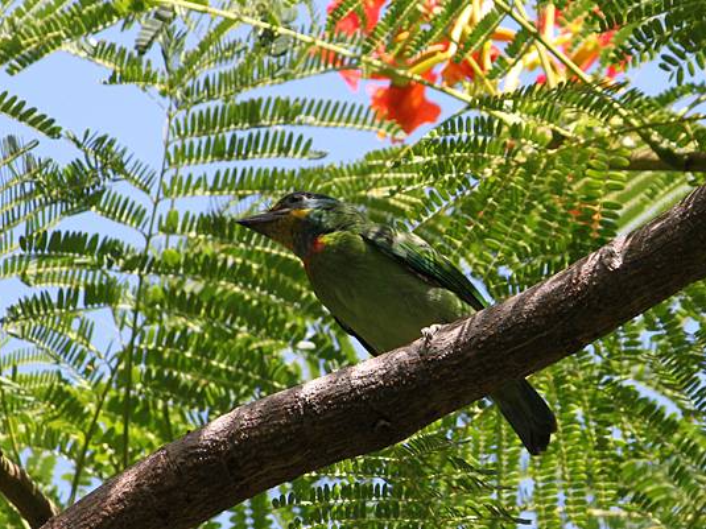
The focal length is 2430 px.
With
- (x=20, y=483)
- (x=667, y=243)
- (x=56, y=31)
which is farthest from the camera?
(x=56, y=31)

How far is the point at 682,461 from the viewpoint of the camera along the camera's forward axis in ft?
28.2

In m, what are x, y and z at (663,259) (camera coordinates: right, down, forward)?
(0.77, -0.01, 6.07)

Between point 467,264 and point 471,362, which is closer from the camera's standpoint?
point 471,362

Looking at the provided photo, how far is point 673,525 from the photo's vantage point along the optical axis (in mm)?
8360

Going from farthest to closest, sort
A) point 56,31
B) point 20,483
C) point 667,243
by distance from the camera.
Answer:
1. point 56,31
2. point 20,483
3. point 667,243

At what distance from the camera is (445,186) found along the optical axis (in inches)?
338

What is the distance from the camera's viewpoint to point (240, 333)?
9.34 meters

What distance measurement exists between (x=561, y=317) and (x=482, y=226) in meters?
2.21

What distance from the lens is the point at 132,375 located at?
923 centimetres

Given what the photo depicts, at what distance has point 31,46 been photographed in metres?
9.29

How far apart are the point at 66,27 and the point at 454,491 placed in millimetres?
2484

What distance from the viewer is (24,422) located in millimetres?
9741

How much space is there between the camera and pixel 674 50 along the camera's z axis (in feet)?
26.7

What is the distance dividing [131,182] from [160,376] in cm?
88

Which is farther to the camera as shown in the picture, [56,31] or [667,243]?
[56,31]

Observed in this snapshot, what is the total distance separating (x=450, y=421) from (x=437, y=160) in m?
1.05

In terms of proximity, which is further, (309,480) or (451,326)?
(309,480)

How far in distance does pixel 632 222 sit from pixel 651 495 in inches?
78.5

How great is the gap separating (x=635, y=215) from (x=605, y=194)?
73.1 inches

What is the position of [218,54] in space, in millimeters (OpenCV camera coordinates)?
(-534, -832, 9640)

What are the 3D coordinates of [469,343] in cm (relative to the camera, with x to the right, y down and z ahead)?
(31, 21, 652)

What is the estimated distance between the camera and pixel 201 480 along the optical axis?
266 inches
